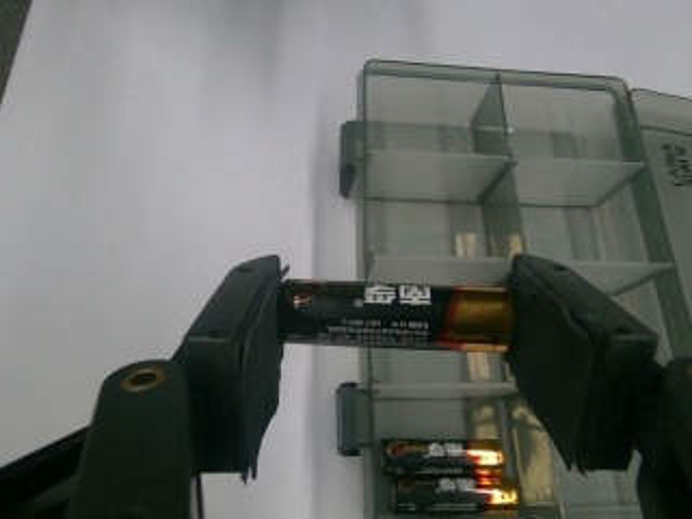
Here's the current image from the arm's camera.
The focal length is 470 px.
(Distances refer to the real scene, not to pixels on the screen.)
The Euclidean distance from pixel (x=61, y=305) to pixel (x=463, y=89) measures 21.0 cm.
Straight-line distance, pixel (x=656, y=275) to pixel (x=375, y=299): 16.5 cm.
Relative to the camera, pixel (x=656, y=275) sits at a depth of 19.4 cm.
